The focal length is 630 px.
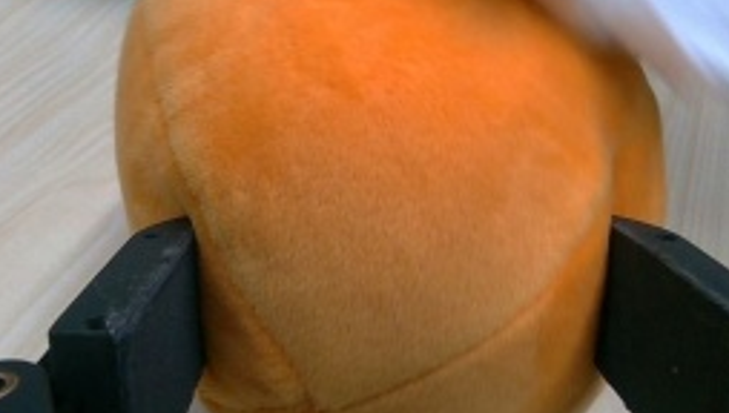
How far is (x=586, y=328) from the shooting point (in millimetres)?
87

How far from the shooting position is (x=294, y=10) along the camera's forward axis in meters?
0.08

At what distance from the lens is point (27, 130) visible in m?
0.23

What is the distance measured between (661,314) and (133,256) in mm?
64

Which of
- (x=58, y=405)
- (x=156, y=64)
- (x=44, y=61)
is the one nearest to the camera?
(x=58, y=405)

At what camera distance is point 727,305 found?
6.5 cm

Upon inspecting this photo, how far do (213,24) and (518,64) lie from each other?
0.133ft

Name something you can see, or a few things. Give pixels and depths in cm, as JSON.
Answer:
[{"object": "ball", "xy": [383, 190], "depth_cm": 7.3}]

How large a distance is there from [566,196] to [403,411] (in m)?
0.04

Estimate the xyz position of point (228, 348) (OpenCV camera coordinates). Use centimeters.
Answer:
(-1.8, 1.9, 8.2)

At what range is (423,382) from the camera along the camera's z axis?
7.6cm

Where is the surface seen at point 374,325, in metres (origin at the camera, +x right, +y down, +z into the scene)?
(0.001, 0.014, 0.074)

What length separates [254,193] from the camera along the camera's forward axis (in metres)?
0.07

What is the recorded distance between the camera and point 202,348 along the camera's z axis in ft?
0.28

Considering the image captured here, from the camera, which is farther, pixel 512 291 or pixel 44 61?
pixel 44 61

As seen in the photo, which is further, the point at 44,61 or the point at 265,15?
the point at 44,61

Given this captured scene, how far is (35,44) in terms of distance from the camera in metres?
0.26
